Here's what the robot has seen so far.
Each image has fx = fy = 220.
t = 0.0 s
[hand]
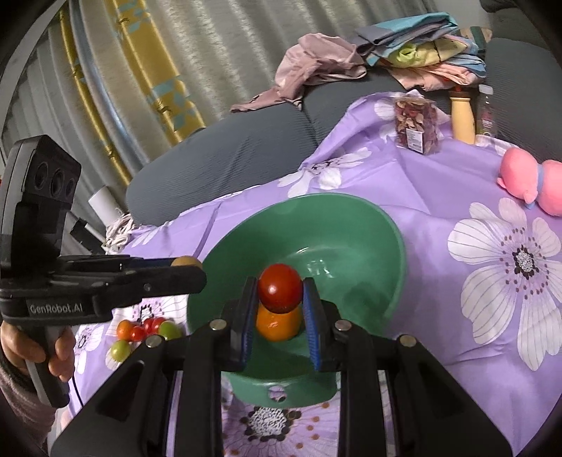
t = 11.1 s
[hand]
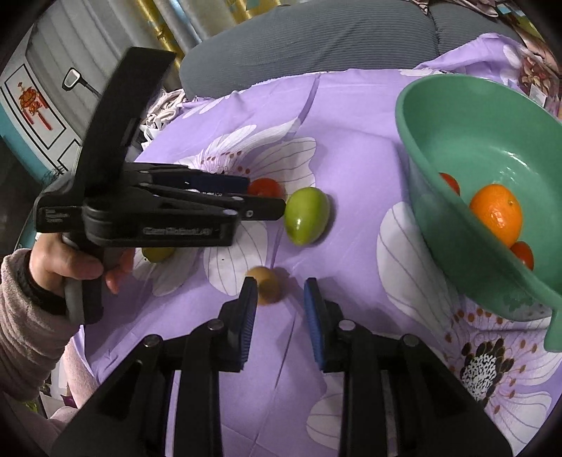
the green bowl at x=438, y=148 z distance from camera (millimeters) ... 146
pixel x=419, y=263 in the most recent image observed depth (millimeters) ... 97
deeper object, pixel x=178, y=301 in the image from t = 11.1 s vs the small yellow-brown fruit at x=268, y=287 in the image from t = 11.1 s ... pixel x=178, y=301 in the image from t = 11.1 s
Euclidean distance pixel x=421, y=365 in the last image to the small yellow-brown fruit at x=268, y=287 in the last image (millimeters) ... 101
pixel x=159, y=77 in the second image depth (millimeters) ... 70
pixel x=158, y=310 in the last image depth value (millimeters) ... 169
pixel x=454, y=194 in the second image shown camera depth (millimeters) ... 60
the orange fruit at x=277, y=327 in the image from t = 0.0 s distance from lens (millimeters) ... 183
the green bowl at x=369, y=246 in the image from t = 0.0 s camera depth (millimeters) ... 213
